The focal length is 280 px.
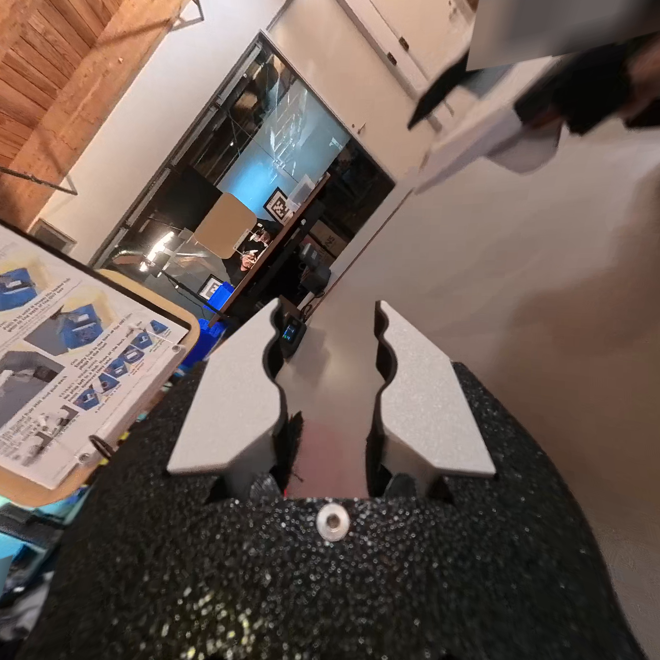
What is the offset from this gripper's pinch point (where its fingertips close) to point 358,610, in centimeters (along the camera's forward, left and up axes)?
(-11.2, -0.4, -5.6)

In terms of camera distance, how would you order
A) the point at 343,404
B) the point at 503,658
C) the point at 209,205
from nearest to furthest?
the point at 503,658
the point at 343,404
the point at 209,205

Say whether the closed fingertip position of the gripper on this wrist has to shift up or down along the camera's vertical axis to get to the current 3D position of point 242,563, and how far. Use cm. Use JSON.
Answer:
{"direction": "down", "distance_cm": 5.3}

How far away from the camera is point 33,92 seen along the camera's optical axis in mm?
2669

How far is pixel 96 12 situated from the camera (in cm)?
266.4

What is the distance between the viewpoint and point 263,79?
338.9cm

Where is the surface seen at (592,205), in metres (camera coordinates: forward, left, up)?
(0.190, -0.180, 0.086)

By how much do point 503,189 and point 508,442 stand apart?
32.1 cm

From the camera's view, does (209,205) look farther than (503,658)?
Yes

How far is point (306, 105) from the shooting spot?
11.661ft

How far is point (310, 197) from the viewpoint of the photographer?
167.5cm

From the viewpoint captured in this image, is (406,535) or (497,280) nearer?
(406,535)

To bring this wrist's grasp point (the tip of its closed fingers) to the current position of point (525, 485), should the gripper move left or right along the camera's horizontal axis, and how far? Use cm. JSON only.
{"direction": "right", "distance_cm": 4.2}

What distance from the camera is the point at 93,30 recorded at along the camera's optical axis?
108.32 inches

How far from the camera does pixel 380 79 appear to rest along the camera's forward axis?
3.634 meters

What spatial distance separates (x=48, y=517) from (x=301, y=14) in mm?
5133

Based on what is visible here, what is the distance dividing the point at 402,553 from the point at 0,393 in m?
0.601

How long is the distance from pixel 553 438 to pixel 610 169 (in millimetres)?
203

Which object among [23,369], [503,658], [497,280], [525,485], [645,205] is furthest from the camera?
[23,369]

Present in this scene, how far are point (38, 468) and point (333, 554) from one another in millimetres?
541

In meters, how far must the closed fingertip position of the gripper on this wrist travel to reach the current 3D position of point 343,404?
0.156

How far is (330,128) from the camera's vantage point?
3.676 meters

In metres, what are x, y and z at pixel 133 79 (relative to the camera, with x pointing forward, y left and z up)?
(3.043, 2.163, 2.752)

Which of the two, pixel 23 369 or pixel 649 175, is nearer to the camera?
pixel 649 175

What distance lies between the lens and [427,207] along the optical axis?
446mm

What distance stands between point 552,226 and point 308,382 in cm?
30.3

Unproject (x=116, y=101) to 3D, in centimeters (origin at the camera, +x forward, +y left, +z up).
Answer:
(302.3, 232.8, 249.7)
